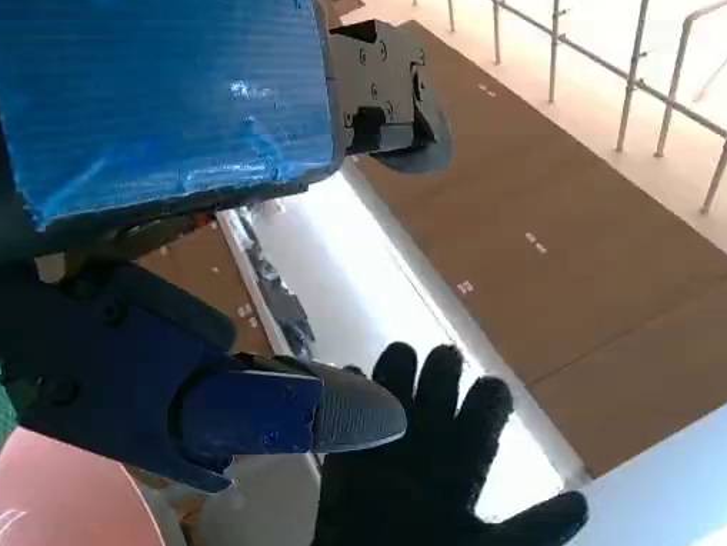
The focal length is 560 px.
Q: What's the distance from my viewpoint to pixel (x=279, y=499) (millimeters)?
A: 1694 millimeters
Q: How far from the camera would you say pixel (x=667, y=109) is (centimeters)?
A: 263.0 centimeters
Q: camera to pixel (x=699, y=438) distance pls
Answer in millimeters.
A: 1016 millimeters
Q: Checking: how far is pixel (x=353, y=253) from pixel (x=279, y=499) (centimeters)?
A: 111.2 centimeters
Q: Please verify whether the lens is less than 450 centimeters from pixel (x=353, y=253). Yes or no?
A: Yes
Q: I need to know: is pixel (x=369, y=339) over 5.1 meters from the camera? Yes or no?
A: No
